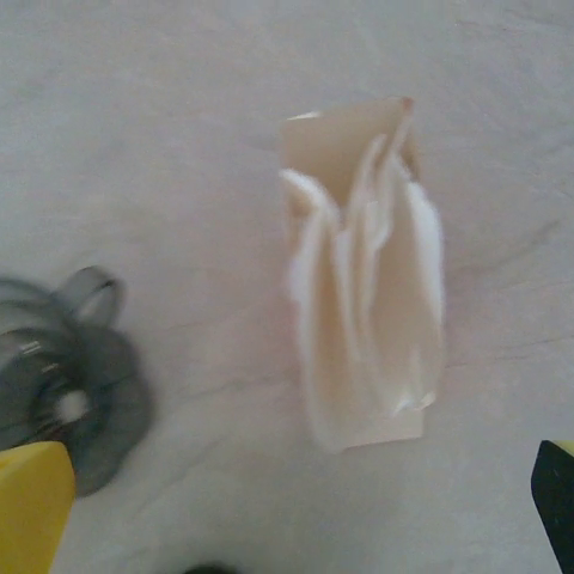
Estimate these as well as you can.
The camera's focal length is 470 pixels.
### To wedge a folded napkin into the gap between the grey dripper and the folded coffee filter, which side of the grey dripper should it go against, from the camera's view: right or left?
right

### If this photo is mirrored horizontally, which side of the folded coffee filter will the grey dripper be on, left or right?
right

